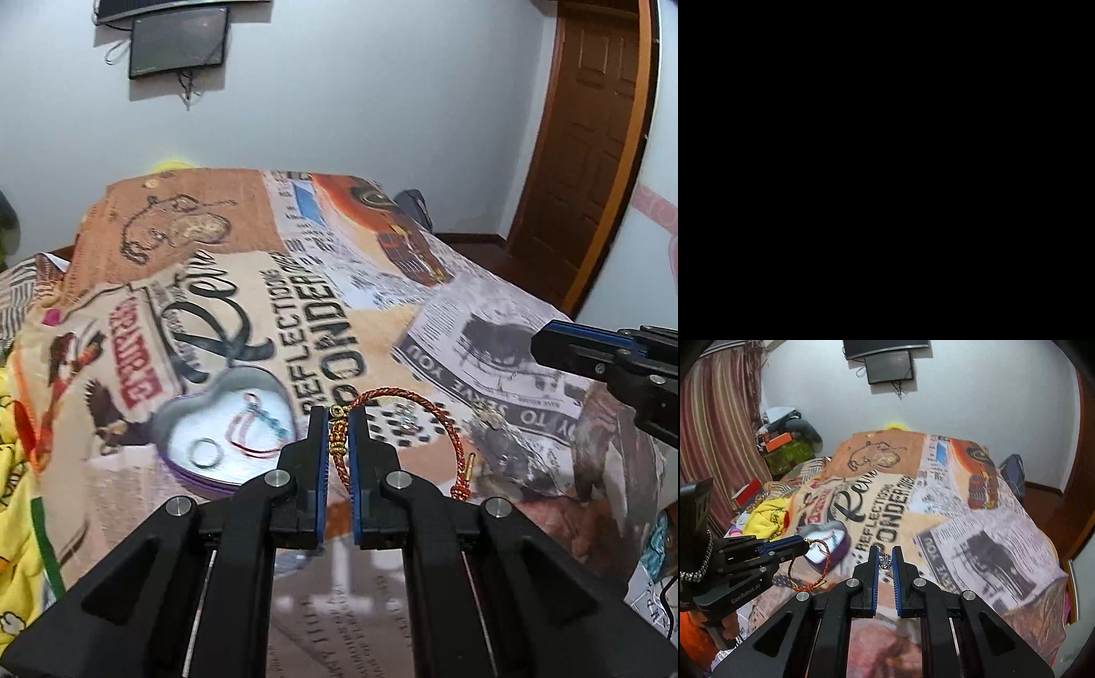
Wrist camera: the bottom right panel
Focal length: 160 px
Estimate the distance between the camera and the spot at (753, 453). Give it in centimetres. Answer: 130.4 centimeters
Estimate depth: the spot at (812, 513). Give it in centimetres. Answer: 37.2 centimeters
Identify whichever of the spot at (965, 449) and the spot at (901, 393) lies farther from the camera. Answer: the spot at (901, 393)
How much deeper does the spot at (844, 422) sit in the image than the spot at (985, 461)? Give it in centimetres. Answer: 88.3 centimeters
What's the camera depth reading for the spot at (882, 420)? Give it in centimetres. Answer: 133.7 centimeters
